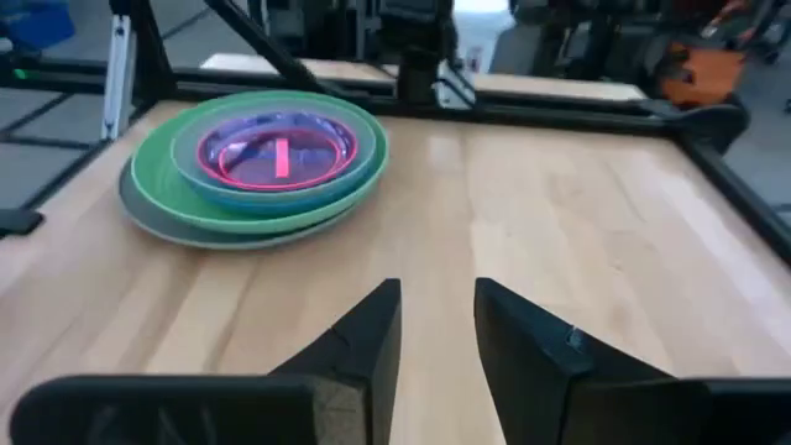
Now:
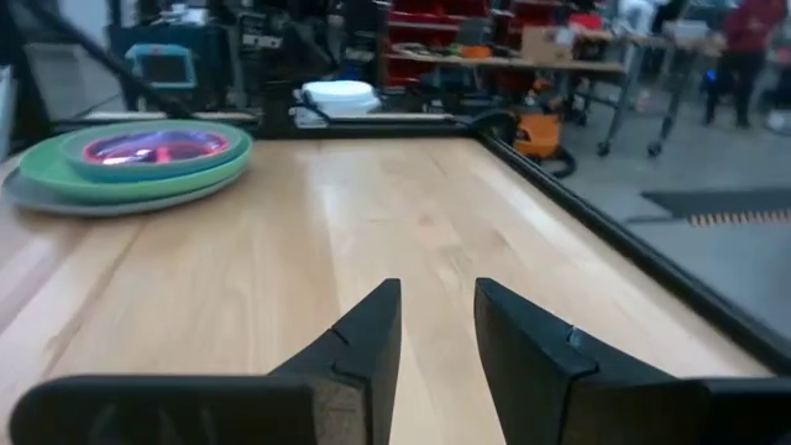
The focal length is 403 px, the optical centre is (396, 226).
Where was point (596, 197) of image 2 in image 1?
[768, 169]
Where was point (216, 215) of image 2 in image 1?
[339, 262]
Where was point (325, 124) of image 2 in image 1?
[472, 102]
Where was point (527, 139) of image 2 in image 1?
[689, 81]
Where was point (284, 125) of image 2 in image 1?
[424, 103]
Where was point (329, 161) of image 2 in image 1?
[477, 168]
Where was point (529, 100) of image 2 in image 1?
[709, 31]
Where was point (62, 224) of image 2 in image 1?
[170, 252]
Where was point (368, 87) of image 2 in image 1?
[505, 3]
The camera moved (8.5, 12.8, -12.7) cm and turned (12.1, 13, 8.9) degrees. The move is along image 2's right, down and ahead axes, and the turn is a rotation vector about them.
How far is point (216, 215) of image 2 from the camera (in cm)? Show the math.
Same point in image 1: (339, 262)
Lens distortion: small
Without the rotation = (339, 262) rotated by (-12.1, -13, -8.9) degrees = (250, 373)
Parallax in y = 373 - 215 = 158 px
Pixels from centre = 373 - 226 = 147 px
Depth = (focal length * move down - pixels from centre * move ahead) / parallax = (403 * 12.8 - 147 * (-12.7)) / 158 = (5158.4 - (-1866.9)) / 158 = 7025.3 / 158 = 44.5 cm
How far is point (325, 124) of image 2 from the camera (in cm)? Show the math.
Same point in image 1: (472, 102)
Lens distortion: small
Without the rotation = (472, 102) rotated by (-12.1, -13, -8.9) degrees = (366, 189)
Parallax in y = 189 - 124 = 65 px
Pixels from centre = 189 - 226 = -37 px
Depth = (focal length * move down - pixels from centre * move ahead) / parallax = (403 * 12.8 - (-37) * (-12.7)) / 65 = (5158.4 - 469.9) / 65 = 4688.5 / 65 = 72.1 cm
